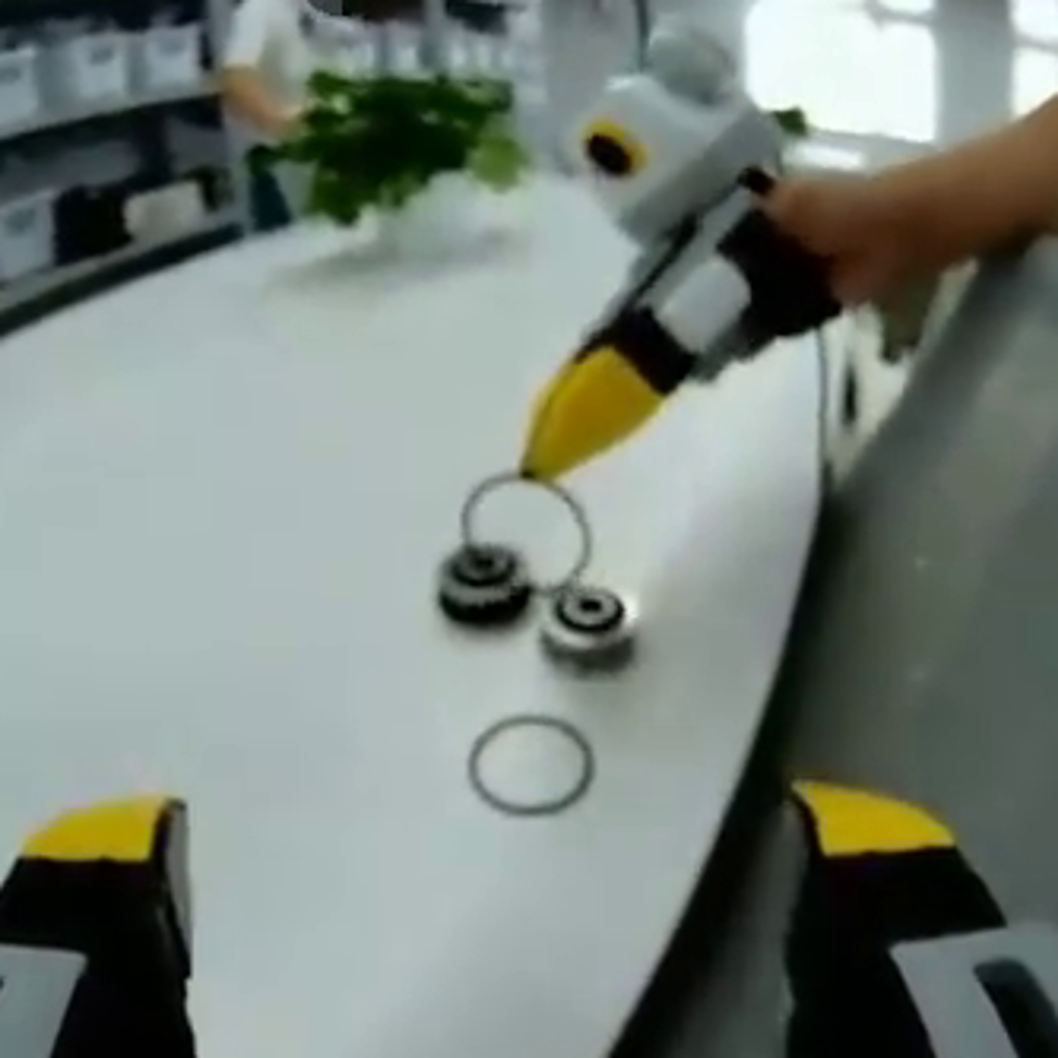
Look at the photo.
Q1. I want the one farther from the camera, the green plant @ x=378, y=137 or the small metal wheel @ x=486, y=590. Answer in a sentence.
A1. When the green plant @ x=378, y=137 and the small metal wheel @ x=486, y=590 are compared by camera distance, the farther is the green plant.

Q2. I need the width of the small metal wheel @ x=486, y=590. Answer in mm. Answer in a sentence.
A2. Edge to edge, the small metal wheel @ x=486, y=590 spans 41 millimeters.

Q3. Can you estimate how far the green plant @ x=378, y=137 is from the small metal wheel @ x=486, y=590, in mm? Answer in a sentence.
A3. A straight line from the small metal wheel @ x=486, y=590 to the green plant @ x=378, y=137 would be 738 millimeters long.

